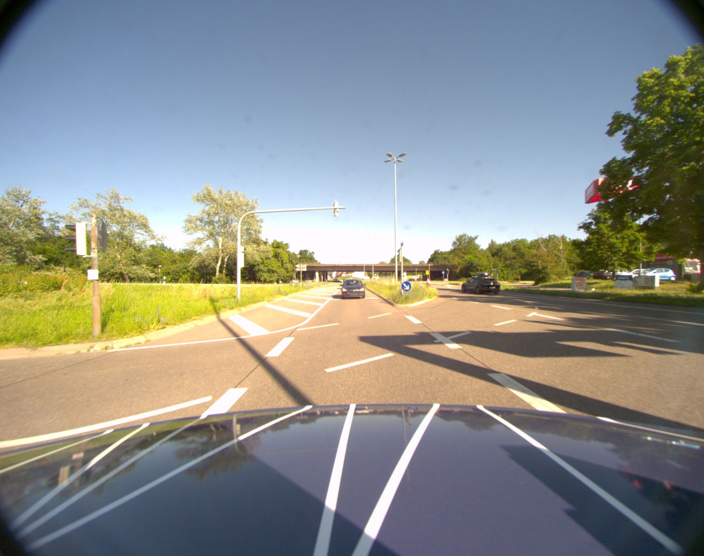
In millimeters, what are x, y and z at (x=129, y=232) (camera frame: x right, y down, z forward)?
(-29165, -6262, 32209)

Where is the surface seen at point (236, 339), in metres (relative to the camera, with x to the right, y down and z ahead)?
(-3.32, 1.66, 7.04)

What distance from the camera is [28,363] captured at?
5357mm

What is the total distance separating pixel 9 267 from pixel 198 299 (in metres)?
28.7

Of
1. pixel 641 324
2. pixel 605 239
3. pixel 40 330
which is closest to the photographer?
pixel 40 330

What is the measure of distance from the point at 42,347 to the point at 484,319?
12.6m

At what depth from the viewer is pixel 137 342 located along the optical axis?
6447mm

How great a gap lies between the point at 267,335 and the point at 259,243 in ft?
142

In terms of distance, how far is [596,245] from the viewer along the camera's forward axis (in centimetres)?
2855

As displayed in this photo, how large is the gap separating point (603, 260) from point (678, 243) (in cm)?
1190

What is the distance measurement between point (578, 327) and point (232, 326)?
1152 cm

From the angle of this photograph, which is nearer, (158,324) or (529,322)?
(158,324)

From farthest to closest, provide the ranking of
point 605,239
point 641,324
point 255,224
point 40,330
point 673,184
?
1. point 255,224
2. point 605,239
3. point 673,184
4. point 641,324
5. point 40,330

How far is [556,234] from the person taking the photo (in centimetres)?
7871

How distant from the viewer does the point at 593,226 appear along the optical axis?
2924 centimetres

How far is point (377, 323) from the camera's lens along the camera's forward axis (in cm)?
855

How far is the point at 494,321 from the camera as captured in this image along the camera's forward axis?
8.73 meters

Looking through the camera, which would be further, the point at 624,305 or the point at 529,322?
the point at 624,305

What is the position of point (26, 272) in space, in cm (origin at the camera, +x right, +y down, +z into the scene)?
(-3333, -85, 2521)

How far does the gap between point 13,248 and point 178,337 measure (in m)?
36.2

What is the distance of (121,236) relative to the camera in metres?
30.8

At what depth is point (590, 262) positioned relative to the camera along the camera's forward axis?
28.9 metres

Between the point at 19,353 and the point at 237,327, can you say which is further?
the point at 237,327
